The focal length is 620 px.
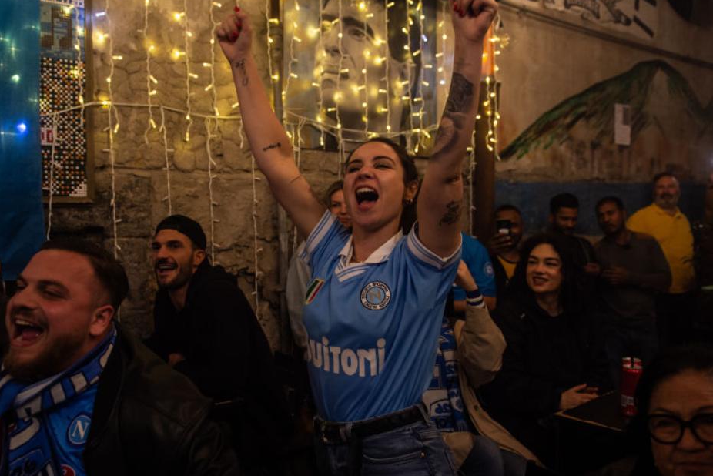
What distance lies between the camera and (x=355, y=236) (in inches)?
87.0

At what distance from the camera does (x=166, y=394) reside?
186cm

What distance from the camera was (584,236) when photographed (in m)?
7.69

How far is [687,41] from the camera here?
909cm

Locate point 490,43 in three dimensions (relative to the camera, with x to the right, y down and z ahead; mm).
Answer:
(1346, -1964, 6468)

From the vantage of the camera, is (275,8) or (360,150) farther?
(275,8)

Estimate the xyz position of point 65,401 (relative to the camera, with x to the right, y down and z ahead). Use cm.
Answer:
(-85, 48, 177)

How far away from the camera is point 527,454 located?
10.4ft

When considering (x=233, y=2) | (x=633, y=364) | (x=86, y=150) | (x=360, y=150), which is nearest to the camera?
(x=360, y=150)

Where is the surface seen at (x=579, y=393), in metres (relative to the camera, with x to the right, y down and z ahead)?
(1.19, 0.83, 3.37)

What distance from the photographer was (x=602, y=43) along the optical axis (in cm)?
791

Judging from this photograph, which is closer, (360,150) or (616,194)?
(360,150)

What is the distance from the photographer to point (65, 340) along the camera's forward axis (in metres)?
1.84

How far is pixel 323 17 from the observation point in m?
5.24

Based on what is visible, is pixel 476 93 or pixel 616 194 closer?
pixel 476 93

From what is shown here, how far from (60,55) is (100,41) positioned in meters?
0.31

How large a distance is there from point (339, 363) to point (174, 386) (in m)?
0.52

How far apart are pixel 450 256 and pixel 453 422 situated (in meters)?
1.35

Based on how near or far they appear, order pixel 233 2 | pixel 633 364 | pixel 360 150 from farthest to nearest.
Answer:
pixel 233 2, pixel 633 364, pixel 360 150

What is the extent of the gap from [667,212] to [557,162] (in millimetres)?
1290

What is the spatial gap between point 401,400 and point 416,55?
459cm

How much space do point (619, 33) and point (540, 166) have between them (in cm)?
234

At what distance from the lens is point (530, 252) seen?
12.2 feet
